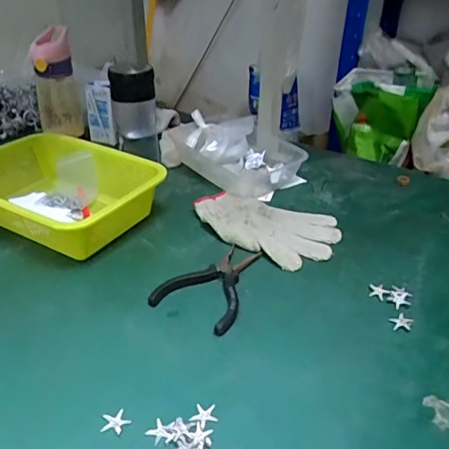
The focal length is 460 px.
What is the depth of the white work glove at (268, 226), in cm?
64.6
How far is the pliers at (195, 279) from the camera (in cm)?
54.0
